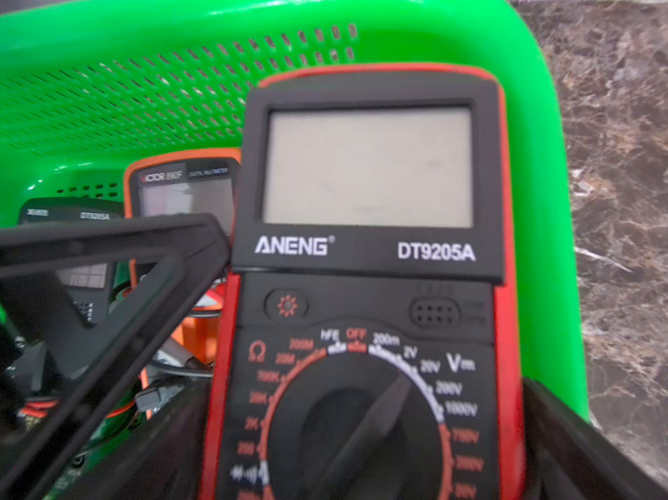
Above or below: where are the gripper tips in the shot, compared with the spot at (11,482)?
The gripper tips appear above the spot at (11,482) in the shot.
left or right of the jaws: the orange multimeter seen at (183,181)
Left, I think.
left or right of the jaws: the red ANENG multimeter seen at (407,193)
Right, I think.
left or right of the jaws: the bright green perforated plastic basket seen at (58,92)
Left, I think.
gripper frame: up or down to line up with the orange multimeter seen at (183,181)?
Move the gripper up.
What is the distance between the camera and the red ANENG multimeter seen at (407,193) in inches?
I'd say 3.3 inches.
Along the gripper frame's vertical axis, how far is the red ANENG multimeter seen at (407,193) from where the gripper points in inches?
Go 2.2 inches up.
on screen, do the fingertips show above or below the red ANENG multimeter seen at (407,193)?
In the photo, the fingertips are below the red ANENG multimeter seen at (407,193).
